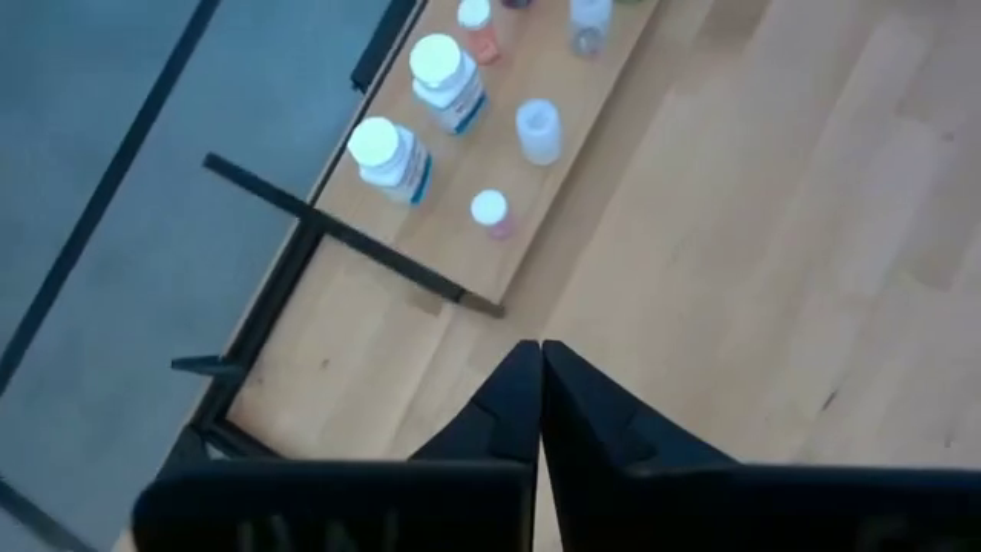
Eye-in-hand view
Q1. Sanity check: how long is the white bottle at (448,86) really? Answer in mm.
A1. 82

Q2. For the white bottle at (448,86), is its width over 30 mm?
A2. yes

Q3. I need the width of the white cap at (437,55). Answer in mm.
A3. 40

